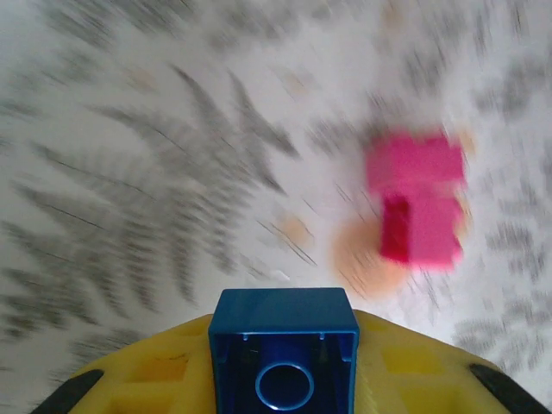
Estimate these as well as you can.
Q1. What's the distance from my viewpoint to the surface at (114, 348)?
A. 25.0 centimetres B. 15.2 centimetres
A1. B.

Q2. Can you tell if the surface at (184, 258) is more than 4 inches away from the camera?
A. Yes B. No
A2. A.

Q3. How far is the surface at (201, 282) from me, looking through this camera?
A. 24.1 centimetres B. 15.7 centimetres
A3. B.

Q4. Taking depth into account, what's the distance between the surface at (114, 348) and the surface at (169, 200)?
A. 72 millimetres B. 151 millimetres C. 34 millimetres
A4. A.

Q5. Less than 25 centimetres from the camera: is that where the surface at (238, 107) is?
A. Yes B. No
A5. A.

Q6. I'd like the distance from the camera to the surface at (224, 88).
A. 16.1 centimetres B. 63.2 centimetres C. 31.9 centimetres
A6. A.

